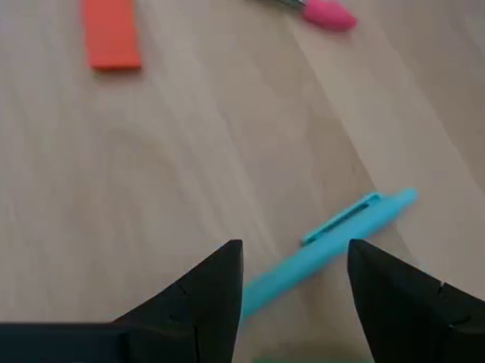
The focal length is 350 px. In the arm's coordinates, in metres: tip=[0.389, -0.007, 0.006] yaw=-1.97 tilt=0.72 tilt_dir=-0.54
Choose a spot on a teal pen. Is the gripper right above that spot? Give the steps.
Teal pen: at (329, 250)
Going straight down, the gripper lands at: (284, 260)
Offset right in the image ≈ 0.017 m
Offset up in the image ≈ 0.004 m
Image right, in the arm's axes = (cos(yaw), sin(yaw)) = (cos(-1.97), sin(-1.97)) = (-0.389, -0.921)
Image up, in the arm's axes = (-sin(yaw), cos(yaw)) = (0.921, -0.389)
Move = offset right × image right + offset up × image up = 0.017 × (-0.389, -0.921) + 0.004 × (0.921, -0.389) = (-0.003, -0.017) m
Target = tip + move = (0.389, -0.007) + (-0.003, -0.017) = (0.386, -0.024) m
Length of the move = √((-0.003)² + (-0.017)²) = 0.017 m
Lined up (within 0.02 m)? 0.017 < 0.02, so yes
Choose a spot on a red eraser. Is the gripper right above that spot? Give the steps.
Red eraser: at (112, 35)
Going straight down, the gripper lands at: (284, 260)
Offset right in the image ≈ -0.071 m
Offset up in the image ≈ 0.089 m
Image right, in the arm's axes = (cos(yaw), sin(yaw)) = (cos(-1.97), sin(-1.97)) = (-0.389, -0.921)
Image up, in the arm's axes = (-sin(yaw), cos(yaw)) = (0.921, -0.389)
Move = offset right × image right + offset up × image up = -0.071 × (-0.389, -0.921) + 0.089 × (0.921, -0.389) = (0.110, 0.031) m
Target = tip + move = (0.389, -0.007) + (0.110, 0.031) = (0.499, 0.024) m
Length of the move = √(0.110² + 0.031²) = 0.114 m
Lined up (within 0.02 m)? 0.114 ≥ 0.02, so no
